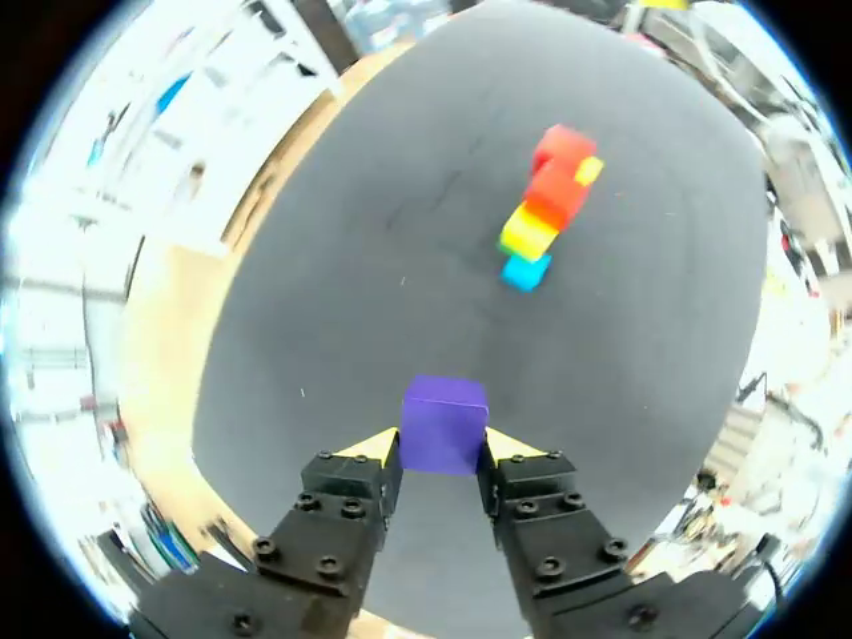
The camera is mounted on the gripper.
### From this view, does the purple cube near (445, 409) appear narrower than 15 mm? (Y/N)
N

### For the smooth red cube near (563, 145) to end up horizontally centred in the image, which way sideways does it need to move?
left

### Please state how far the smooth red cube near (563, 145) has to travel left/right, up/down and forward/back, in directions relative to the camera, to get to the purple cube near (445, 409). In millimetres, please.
76 to the left / 143 down / 42 back

